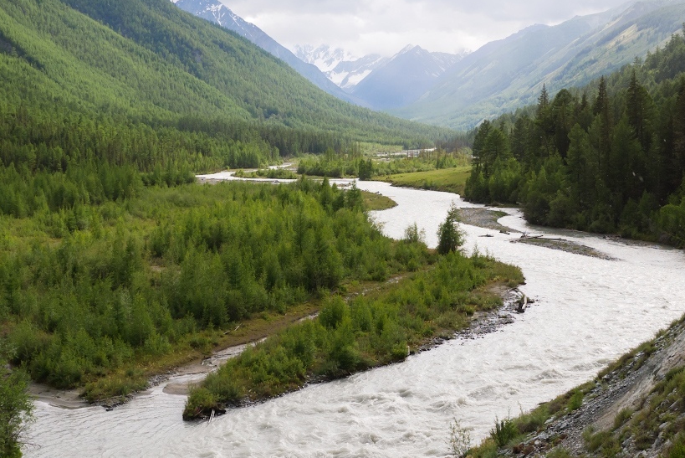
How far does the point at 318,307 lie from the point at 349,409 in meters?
14.1

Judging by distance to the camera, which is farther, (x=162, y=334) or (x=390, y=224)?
(x=390, y=224)

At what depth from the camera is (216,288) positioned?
33.7m

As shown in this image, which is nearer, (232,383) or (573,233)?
(232,383)

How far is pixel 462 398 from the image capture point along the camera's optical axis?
21.7 metres

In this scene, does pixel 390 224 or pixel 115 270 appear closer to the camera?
pixel 115 270

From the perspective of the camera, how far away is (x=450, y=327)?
30.5 metres

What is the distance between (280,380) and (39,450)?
29.1ft

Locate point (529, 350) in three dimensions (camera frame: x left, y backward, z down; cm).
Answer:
(-840, -2613, 541)

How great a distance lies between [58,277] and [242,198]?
32587 mm

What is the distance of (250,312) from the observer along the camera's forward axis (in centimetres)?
3378

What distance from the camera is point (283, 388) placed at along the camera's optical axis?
24145 mm

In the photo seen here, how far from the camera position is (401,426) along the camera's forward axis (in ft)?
65.3

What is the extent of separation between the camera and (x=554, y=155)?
242 ft

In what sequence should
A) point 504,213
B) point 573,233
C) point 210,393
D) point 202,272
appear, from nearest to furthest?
1. point 210,393
2. point 202,272
3. point 573,233
4. point 504,213

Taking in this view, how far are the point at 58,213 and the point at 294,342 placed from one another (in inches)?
1879

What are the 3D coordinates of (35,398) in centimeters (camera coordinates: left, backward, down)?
(1248, -2424, 684)

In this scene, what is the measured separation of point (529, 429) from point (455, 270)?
835 inches

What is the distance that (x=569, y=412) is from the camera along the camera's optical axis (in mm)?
17122

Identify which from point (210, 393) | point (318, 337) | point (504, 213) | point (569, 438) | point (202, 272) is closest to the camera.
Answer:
point (569, 438)

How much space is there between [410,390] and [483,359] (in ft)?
14.8

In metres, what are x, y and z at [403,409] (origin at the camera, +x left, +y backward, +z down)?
(-2.24, -21.34, 6.50)

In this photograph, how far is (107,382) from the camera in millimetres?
24866
